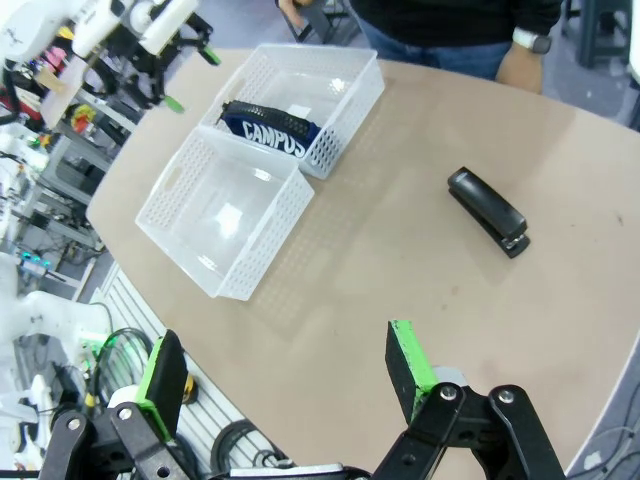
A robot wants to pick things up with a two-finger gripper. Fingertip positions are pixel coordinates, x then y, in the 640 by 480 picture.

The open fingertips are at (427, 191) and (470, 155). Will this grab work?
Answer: No

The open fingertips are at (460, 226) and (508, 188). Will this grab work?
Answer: Yes

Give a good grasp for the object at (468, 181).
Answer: [[471, 228], [501, 191]]

